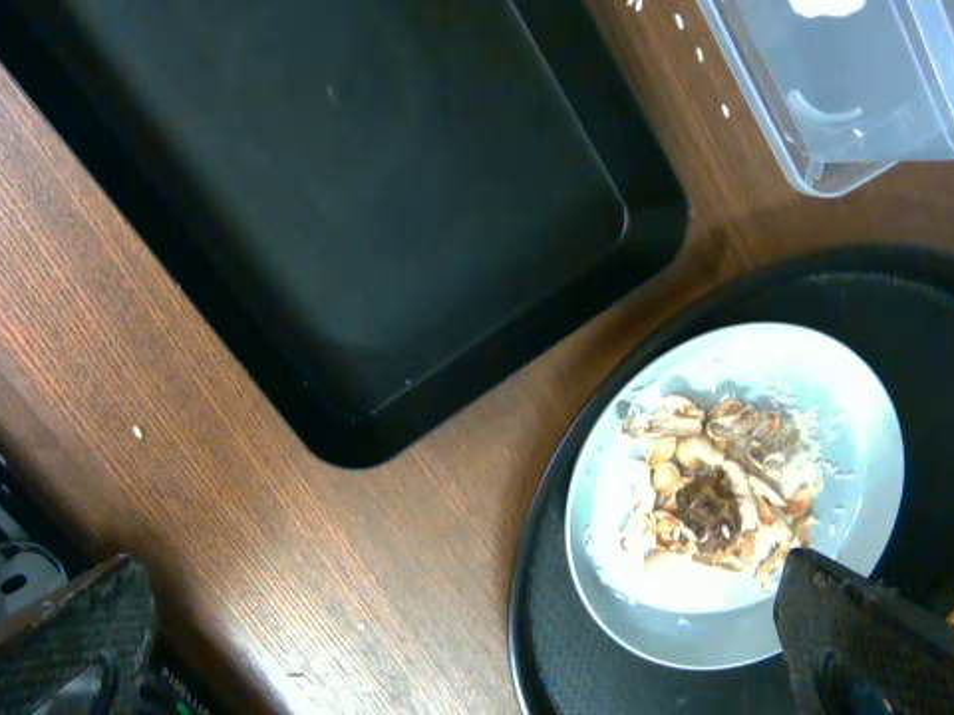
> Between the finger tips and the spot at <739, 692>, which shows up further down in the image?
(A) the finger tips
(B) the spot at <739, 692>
B
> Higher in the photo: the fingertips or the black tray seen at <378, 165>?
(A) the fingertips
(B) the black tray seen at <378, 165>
B
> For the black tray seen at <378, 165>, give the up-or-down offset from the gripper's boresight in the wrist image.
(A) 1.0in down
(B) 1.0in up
B
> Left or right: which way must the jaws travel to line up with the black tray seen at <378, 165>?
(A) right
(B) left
B
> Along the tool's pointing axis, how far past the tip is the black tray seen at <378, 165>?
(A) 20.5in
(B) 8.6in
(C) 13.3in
B
